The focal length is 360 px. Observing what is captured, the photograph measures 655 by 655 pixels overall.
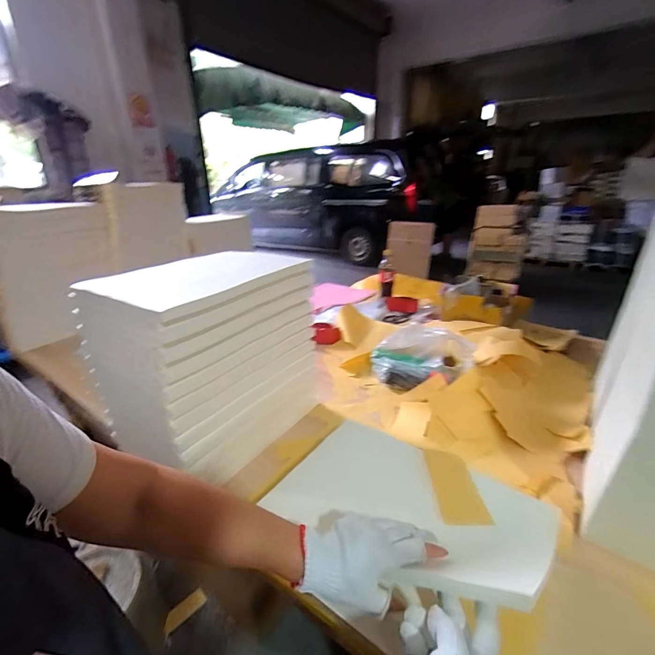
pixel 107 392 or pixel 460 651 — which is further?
pixel 107 392

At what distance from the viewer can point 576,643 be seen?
436 mm

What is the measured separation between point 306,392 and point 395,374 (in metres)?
0.245

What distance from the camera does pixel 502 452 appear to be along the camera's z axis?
73.2 cm

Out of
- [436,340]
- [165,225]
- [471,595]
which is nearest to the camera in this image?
[471,595]

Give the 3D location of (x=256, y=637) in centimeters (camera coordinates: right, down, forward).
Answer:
(-22.7, 99.0, 113.4)

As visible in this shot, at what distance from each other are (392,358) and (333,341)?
27.0cm

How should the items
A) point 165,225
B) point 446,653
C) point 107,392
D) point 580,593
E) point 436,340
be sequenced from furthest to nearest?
point 165,225, point 436,340, point 107,392, point 580,593, point 446,653

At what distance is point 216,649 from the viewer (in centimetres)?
110.9

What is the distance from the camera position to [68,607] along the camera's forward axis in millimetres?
234

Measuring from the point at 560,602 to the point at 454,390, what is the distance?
15.97 inches

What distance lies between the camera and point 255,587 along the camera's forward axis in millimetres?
1242

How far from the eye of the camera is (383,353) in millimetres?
1024

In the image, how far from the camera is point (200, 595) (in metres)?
1.226

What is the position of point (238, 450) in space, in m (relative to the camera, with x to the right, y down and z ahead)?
(-0.175, 0.242, 0.701)

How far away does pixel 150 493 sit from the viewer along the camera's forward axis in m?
0.363

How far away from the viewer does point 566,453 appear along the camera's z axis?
0.721m

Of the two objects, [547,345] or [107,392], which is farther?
[547,345]

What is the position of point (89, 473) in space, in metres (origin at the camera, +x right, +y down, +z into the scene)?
(-0.208, 0.128, 0.310)

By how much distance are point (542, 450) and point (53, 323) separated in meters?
1.453

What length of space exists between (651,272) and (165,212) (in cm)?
193.6

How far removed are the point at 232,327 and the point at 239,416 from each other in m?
0.186

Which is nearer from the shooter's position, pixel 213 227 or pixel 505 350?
pixel 505 350
